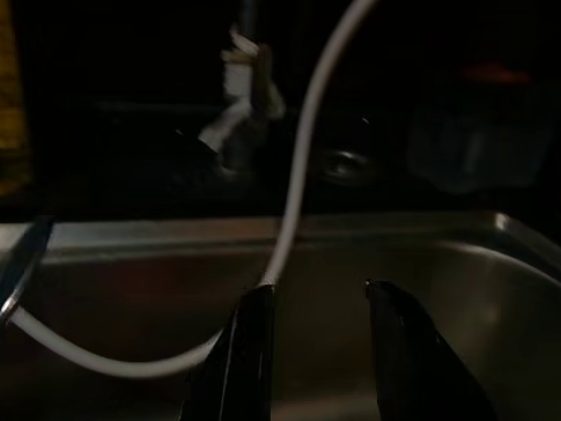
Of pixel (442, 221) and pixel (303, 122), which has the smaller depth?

Pixel (303, 122).

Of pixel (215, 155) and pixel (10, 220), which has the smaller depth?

Pixel (10, 220).

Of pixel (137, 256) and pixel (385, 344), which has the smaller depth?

Pixel (385, 344).

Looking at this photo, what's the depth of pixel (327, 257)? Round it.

0.39 m.

